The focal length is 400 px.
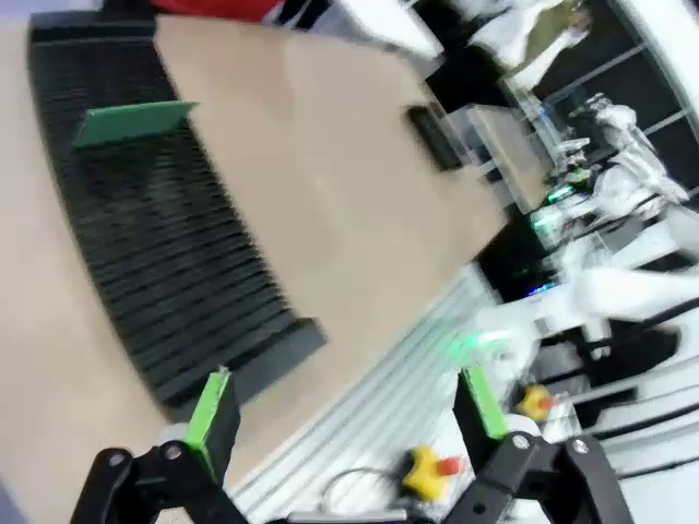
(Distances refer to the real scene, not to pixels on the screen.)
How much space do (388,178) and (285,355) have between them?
44.7 cm

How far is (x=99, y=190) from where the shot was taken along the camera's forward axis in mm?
313

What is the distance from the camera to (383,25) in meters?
1.139

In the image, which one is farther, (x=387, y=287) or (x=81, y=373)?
(x=387, y=287)

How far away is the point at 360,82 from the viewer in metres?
0.804

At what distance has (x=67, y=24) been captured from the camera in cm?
30.6

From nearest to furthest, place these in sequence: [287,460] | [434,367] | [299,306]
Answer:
1. [299,306]
2. [287,460]
3. [434,367]

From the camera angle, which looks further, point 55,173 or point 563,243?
point 563,243

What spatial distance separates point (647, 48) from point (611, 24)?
486 millimetres

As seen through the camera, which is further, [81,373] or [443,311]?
[443,311]

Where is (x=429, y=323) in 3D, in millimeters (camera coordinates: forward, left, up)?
(862, -180, -124)

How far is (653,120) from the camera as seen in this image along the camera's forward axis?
3.253 metres

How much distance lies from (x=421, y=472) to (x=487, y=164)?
168.9 cm

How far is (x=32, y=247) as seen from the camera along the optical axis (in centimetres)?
26.1

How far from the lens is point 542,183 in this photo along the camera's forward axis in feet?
7.360

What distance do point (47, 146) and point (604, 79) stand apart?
4871 millimetres

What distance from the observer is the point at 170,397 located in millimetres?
286

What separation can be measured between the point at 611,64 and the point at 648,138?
919 millimetres

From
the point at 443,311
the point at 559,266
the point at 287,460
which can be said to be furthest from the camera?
the point at 559,266

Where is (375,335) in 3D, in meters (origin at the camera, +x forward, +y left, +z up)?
(0.523, -0.035, -0.090)

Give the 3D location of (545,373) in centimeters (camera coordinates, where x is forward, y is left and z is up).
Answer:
(257.3, -143.3, -77.2)

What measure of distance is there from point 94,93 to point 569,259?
7.216 ft

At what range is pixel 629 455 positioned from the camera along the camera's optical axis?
2.120 m
